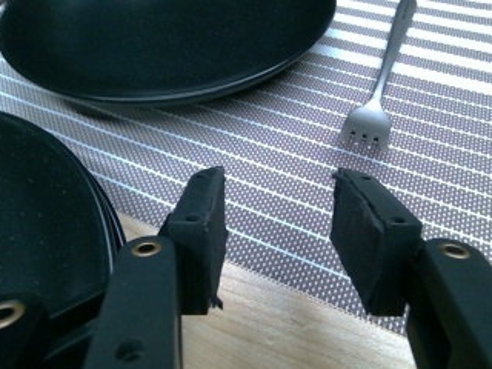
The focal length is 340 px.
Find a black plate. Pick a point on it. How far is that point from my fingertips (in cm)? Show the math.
Where the fingertips would meet: at (279, 203), depth ≈ 11.2 cm
Black plate: at (139, 51), depth ≈ 21.2 cm
Forward = object depth − fingertip depth = 21.2 − 11.2 = 10.0 cm
Right of the fingertips ≈ -8.1 cm
Down from the fingertips ≈ -9.1 cm
Straight-line distance = √(forward² + right² + down²) = √(10.0² + (-8.1)² + (-9.1)²) = 15.8 cm
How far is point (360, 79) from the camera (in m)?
0.203
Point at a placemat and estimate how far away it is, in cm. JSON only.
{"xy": [263, 132], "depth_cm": 17.9}
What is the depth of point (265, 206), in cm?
15.2
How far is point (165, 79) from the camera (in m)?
0.193
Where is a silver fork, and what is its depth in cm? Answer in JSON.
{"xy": [368, 123], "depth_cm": 17.7}
